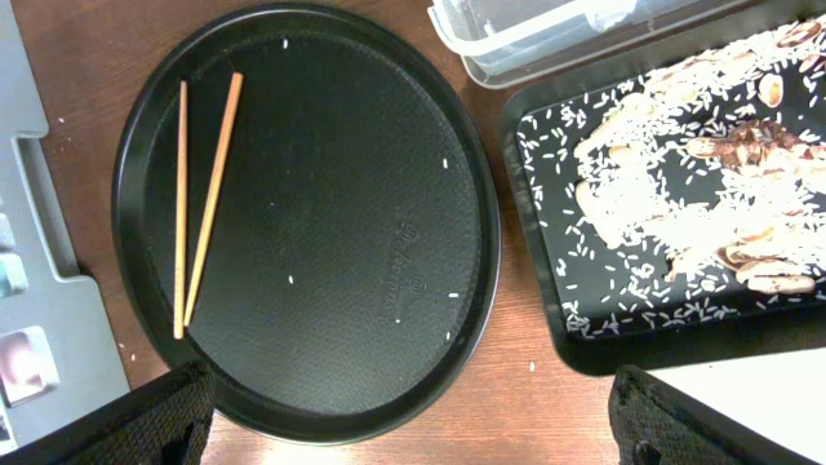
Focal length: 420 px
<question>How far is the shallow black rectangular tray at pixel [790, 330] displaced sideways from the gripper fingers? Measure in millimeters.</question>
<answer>Roughly 224 millimeters right.</answer>
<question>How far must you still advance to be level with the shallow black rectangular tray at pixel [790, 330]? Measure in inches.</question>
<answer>Still 5.1 inches.</answer>
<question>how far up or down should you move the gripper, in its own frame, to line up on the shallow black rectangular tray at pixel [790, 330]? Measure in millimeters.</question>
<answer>Move the gripper 83 millimeters down.</answer>
